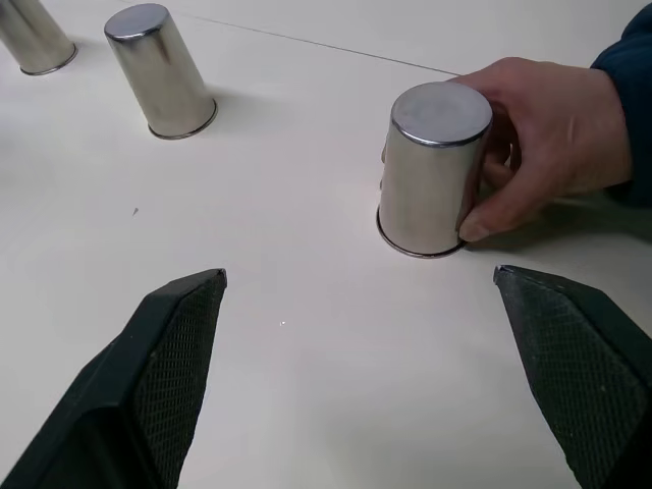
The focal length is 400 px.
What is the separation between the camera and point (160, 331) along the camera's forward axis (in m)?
0.07

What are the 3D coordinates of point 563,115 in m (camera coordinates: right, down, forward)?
(0.109, -0.058, 0.178)

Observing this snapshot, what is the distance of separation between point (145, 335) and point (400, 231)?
6.96 inches

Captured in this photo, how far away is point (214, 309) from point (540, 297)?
0.239 ft

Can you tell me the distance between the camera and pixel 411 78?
0.32 meters

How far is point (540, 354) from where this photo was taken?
0.08 metres

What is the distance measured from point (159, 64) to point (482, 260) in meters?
0.25

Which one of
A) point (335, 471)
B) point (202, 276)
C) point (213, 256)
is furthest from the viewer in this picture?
point (213, 256)

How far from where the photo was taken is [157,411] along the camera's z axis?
0.06 metres

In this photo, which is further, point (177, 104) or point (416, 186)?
point (177, 104)

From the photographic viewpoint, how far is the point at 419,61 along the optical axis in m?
0.33

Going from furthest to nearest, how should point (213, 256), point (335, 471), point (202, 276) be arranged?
point (213, 256) > point (335, 471) > point (202, 276)

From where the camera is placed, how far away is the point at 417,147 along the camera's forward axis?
181mm

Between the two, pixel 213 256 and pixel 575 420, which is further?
pixel 213 256

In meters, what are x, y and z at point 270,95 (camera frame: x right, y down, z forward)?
(-0.041, -0.122, 0.327)

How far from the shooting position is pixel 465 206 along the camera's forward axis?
210 millimetres

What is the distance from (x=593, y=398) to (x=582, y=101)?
0.16 metres

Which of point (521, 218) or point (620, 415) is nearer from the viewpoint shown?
point (620, 415)

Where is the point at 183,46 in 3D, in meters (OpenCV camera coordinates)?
(-0.096, -0.140, 0.281)

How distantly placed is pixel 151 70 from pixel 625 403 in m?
0.31

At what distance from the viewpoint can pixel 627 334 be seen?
6.6cm

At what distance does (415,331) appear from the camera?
0.20 meters

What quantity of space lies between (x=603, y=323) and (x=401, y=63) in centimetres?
30.8
